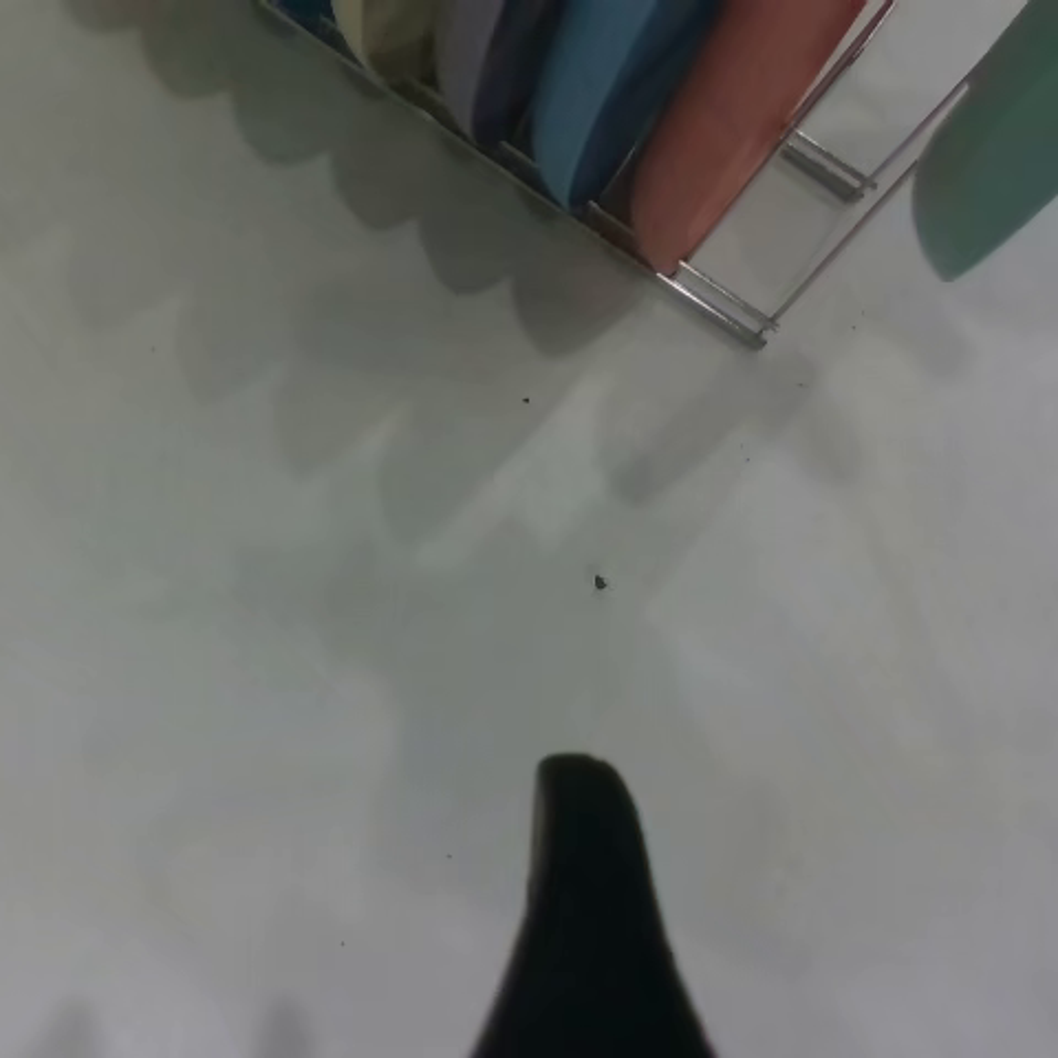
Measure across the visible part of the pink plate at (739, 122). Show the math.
True size ≈ 3.1 cm
Edges: (679, 86), (776, 146)
Size in the image = √((776 − 679)² + (146 − 86)²) = 114 px
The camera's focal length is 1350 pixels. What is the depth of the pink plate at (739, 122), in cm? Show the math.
Depth = focal length × true size ÷ size in the image = 1350 × 3.1 ÷ 114 = 36.7 cm
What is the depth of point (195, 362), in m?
0.424
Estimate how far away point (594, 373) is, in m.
0.462
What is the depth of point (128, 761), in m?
0.372
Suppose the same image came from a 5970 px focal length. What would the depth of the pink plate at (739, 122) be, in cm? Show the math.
Depth = focal length × true size ÷ size in the image = 5970 × 3.1 ÷ 114 = 162.3 cm
